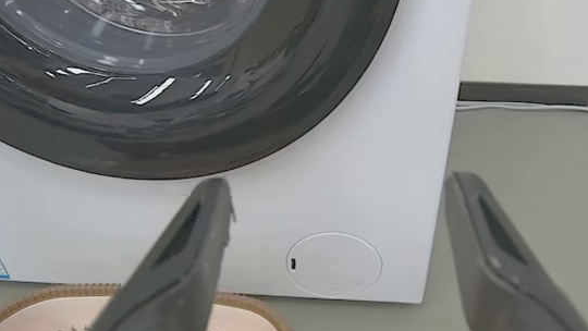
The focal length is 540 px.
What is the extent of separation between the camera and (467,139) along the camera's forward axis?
1.015 m

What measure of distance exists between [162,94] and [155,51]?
0.136 ft

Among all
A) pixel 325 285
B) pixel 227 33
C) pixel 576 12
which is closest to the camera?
pixel 227 33

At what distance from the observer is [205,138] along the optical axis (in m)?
0.537

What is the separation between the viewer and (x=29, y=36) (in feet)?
1.721

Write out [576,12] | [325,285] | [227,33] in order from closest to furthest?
1. [227,33]
2. [325,285]
3. [576,12]

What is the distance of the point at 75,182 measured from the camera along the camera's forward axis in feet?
2.054

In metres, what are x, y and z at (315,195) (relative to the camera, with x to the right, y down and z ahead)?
(0.024, 0.033, 0.605)

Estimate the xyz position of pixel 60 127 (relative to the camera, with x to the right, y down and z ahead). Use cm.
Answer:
(-23.1, -3.8, 54.8)

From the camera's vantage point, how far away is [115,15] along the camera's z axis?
52.5 centimetres

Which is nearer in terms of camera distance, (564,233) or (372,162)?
(372,162)

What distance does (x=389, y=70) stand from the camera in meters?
0.504

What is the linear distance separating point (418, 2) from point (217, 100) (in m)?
0.210

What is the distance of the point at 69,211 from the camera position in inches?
25.89

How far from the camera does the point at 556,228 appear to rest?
2.648ft

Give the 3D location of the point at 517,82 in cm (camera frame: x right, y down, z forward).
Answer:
(50.2, -18.8, 116.8)

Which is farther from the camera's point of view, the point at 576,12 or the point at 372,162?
the point at 576,12

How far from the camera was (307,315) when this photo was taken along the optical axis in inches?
27.64

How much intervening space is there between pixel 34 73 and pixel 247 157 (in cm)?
22.0

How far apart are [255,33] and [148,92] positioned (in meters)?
0.124

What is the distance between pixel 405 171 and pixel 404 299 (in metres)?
0.208

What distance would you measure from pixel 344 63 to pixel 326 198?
179 millimetres

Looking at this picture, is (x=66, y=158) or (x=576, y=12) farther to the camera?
(x=576, y=12)
